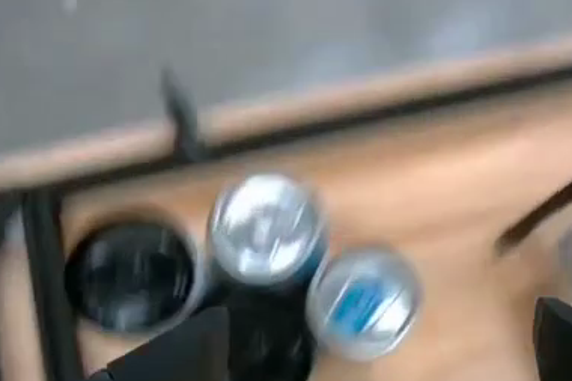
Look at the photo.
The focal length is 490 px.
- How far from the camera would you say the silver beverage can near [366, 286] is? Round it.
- 9 inches
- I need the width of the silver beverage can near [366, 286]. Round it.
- 2 inches
